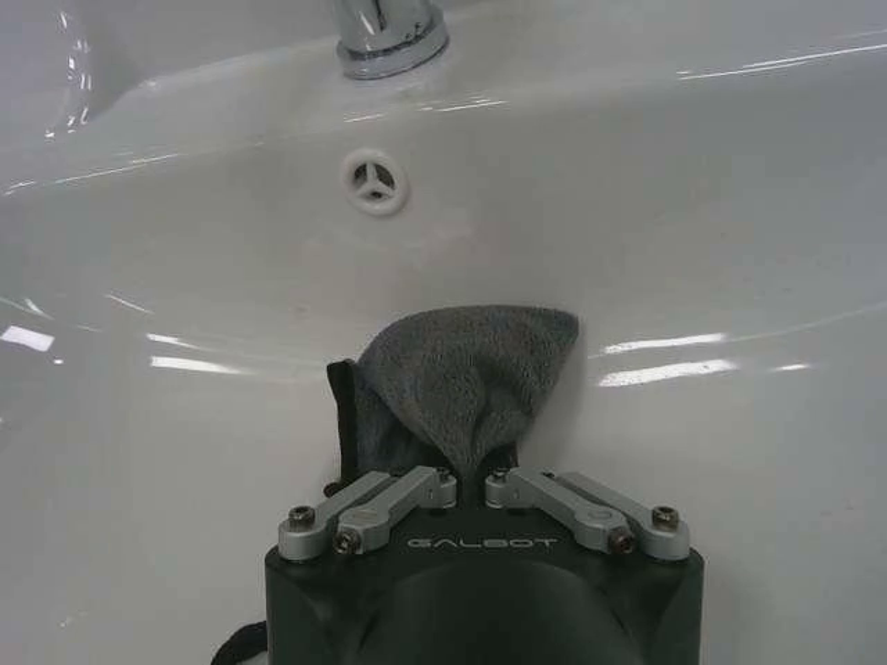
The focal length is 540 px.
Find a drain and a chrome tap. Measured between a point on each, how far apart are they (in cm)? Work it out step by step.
Drain: pixel (374, 180), depth ≈ 21.4 cm
Chrome tap: pixel (390, 35), depth ≈ 21.8 cm
Difference across the image ≈ 6.1 cm
Depth difference = 21.8 − 21.4 = 0.4 cm
Straight-line distance = √(difference across the image² + depth difference²) = √(6.1² + 0.4²) = 6.1 cm
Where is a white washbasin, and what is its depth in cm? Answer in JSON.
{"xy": [657, 172], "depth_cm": 18.5}
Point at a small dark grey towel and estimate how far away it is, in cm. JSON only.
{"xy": [451, 384], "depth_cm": 17.3}
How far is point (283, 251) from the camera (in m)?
0.244
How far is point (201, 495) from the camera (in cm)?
24.6
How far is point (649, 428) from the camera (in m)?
0.210
